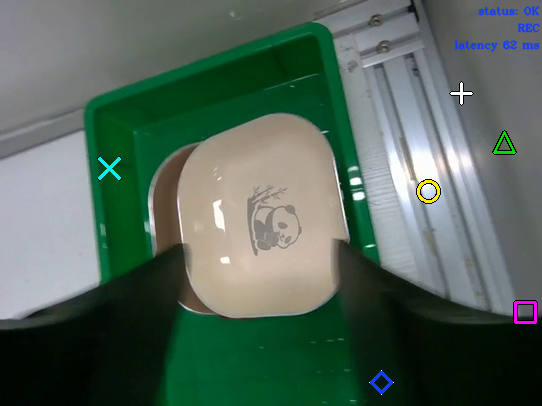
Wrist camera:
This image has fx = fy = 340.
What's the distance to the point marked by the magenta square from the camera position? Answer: 27.9 centimeters
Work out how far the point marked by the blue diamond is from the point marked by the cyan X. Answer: 32.0 centimeters
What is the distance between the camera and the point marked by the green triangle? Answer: 25.4 centimeters
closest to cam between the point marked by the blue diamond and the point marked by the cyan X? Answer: the point marked by the blue diamond
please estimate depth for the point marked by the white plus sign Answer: 30.2 centimeters
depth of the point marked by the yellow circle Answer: 30.8 centimeters
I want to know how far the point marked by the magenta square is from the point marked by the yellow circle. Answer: 12.7 centimeters
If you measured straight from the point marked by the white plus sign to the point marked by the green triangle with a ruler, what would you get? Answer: 7.2 centimeters
